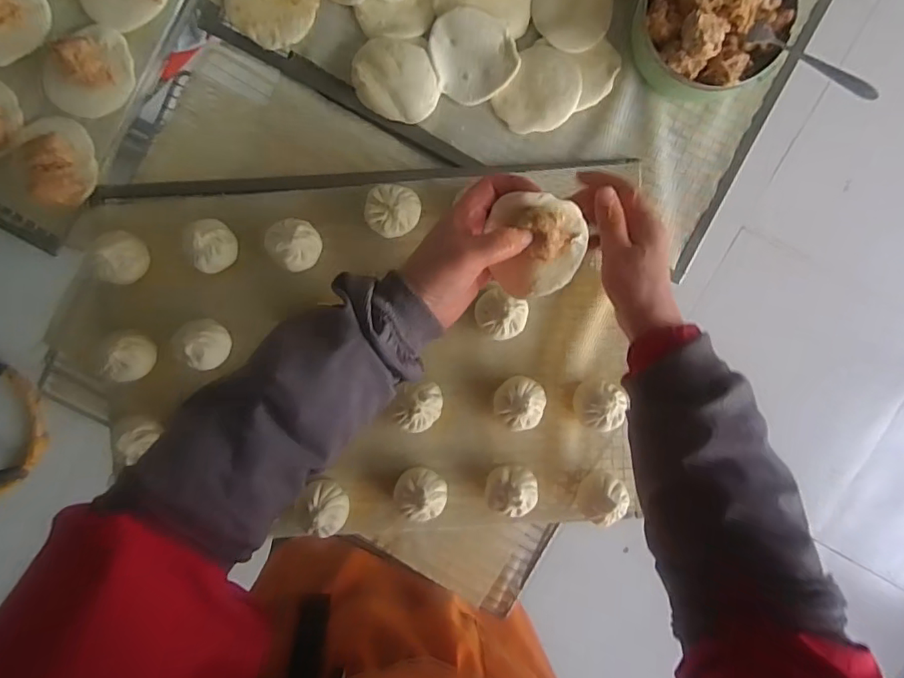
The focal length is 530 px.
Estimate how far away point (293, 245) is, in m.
0.527
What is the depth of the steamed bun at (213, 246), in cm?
54.3
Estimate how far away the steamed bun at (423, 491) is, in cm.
57.1
